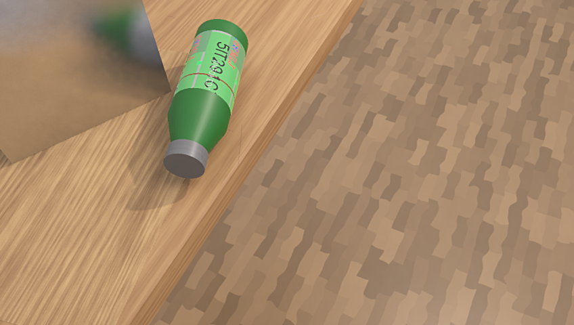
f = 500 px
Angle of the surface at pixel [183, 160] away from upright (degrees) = 0
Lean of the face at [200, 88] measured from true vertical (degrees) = 81
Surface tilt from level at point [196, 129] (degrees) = 32
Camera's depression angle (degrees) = 53
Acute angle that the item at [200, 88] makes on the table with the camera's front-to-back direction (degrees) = 11
